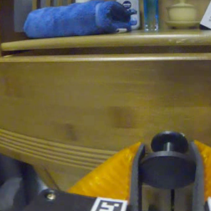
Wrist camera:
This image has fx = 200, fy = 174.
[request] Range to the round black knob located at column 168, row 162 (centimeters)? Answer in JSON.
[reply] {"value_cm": 11.6}
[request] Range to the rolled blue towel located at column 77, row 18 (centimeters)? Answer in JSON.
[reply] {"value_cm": 28.2}
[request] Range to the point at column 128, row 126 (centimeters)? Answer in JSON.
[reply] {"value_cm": 16.2}
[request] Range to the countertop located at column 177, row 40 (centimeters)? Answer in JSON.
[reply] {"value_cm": 20.5}
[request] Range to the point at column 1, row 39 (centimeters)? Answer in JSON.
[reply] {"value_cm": 28.9}
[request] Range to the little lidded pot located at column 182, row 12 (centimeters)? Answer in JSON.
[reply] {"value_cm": 38.0}
